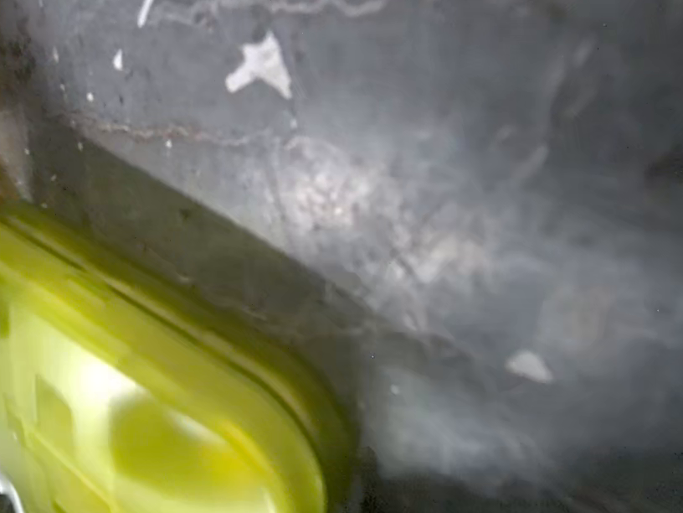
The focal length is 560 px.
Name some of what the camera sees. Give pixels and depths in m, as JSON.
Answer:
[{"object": "box", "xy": [151, 435], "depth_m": 0.092}]

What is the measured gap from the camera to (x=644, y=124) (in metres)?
0.059

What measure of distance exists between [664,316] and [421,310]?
0.083 ft

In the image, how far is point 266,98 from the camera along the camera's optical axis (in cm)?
7.9

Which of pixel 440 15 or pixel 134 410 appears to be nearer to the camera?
pixel 440 15

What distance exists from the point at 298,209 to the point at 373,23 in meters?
0.028

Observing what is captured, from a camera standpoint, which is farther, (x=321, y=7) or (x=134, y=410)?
(x=134, y=410)

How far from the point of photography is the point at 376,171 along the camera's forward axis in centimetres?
7.5

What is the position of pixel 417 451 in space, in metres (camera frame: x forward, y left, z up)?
(0.093, -0.010, -0.026)

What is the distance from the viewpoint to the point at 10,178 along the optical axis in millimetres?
133

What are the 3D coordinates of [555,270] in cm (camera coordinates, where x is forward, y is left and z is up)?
(6.9, -2.1, -0.1)

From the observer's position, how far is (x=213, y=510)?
3.55 inches

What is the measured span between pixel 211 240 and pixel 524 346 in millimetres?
50

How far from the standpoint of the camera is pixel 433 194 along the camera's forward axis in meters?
0.072

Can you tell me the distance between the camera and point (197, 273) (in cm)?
10.5

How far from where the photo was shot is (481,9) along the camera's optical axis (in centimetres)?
6.1

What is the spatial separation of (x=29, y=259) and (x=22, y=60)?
42 millimetres
